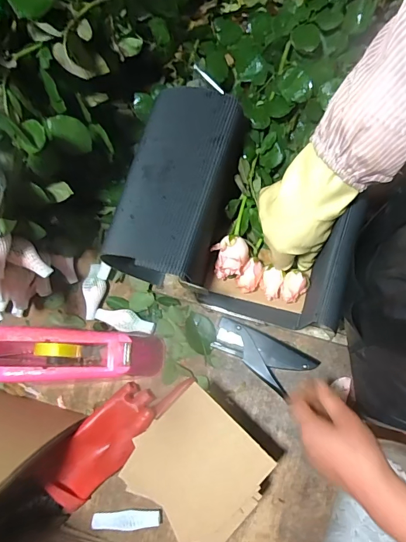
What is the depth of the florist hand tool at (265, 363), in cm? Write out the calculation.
Edge pixels: (220, 317), (316, 368)
Actual size across the line of sight ~ 15.8 cm
Size in the image = sqrt((316 - 220)**2 + (368 - 317)**2) = 109 px
Focal length ~ 380 px
Depth = focal length * actual size / size in the image = 380 * 15.8 / 109 = 55.1 cm
